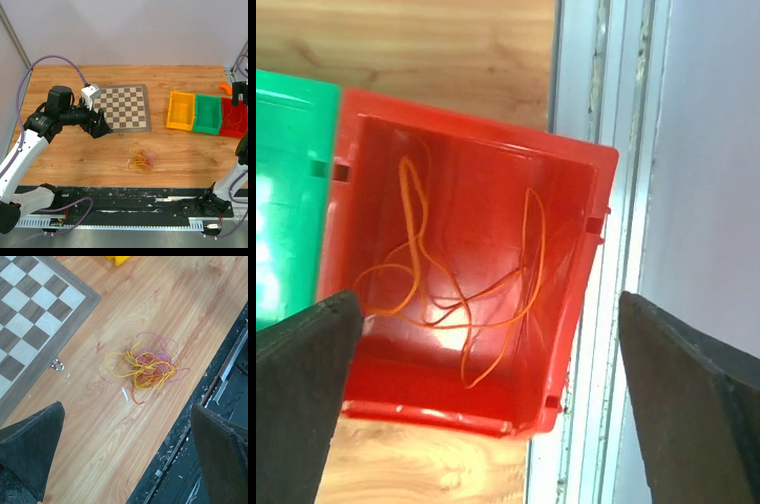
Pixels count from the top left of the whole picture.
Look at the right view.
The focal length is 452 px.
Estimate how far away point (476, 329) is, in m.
0.288
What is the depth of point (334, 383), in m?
0.127
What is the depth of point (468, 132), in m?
0.188
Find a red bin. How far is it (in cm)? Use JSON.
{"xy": [586, 157], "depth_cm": 19.6}
